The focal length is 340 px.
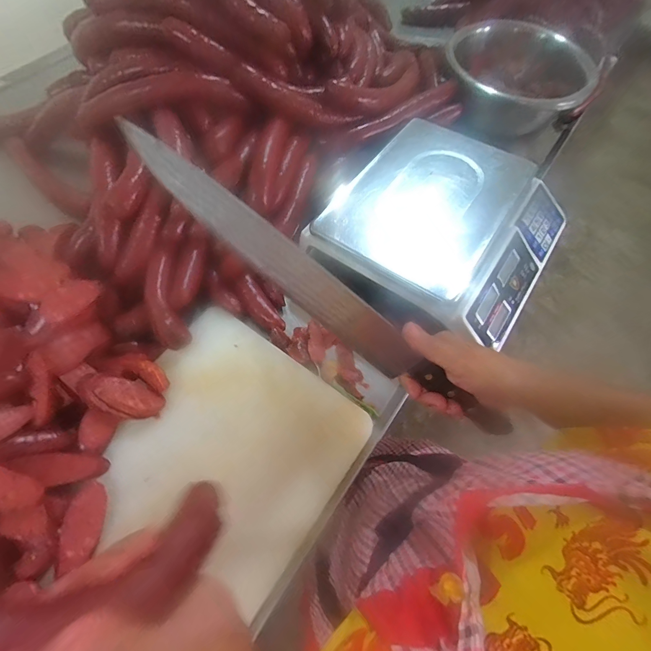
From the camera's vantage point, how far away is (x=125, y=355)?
0.467 m

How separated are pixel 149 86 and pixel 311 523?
0.616m

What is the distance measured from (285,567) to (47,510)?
0.264 metres

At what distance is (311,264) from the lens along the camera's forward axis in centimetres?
26.5

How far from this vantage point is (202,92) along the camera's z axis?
18.48 inches

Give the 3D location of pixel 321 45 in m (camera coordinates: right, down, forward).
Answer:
(-0.007, -0.486, 0.583)

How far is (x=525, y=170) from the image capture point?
1.794 ft

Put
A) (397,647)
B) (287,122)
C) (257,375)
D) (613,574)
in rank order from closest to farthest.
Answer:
1. (613,574)
2. (397,647)
3. (257,375)
4. (287,122)

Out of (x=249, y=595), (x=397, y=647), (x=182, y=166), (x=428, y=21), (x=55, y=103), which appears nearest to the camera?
(x=397, y=647)

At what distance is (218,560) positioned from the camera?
36.4 centimetres

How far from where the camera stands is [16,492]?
34.8 cm

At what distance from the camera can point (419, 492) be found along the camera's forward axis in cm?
35.2

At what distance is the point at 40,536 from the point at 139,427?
0.135 metres

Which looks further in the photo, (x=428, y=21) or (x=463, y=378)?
(x=428, y=21)

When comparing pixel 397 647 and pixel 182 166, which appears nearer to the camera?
pixel 397 647

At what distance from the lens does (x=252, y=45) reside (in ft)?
1.690

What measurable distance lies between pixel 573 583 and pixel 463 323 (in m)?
0.306

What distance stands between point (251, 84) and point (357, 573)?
64.6 centimetres

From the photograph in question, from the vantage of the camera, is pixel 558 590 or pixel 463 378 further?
pixel 463 378

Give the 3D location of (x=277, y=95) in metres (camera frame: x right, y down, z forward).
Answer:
(-0.073, -0.351, 0.511)

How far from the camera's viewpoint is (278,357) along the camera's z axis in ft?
1.546

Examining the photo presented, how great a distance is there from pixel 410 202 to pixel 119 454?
1.813ft

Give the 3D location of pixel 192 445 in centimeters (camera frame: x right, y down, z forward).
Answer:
(-16.9, 15.3, 42.6)
